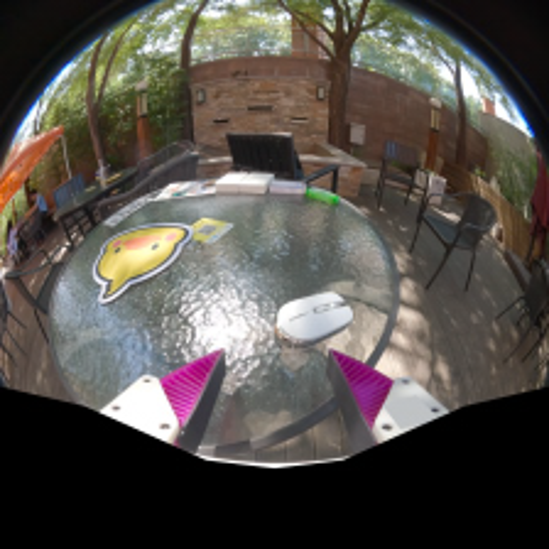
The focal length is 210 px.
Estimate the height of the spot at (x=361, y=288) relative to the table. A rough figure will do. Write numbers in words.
Zero inches.
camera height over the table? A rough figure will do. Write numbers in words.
Nine inches.
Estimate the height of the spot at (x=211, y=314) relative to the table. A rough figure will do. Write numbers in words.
Zero inches.
